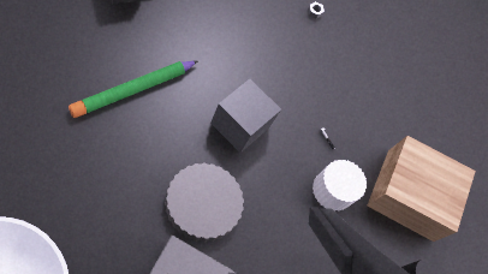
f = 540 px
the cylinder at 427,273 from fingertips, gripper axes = 18.4 centimeters to the right, 11.4 centimeters down, 18.9 centimeters forward.
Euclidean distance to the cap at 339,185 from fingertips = 29.2 centimeters.
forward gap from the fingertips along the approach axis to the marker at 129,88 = 29.1 centimeters.
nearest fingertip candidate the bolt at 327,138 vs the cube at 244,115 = The cube.
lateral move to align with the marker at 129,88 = 2.6 centimeters to the left.
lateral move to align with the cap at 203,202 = 3.3 centimeters to the right.
